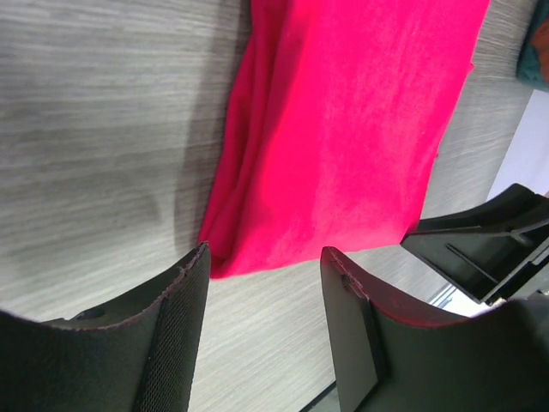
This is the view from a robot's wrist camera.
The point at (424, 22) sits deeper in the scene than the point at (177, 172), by 0.046 m.
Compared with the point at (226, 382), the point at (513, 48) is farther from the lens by 0.131 m.
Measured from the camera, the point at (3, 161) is 0.108 m away.
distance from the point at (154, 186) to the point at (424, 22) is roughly 0.182 m
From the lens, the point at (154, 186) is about 0.149 m away.
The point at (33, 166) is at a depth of 0.114 m.
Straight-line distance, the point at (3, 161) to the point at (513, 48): 0.488 m.
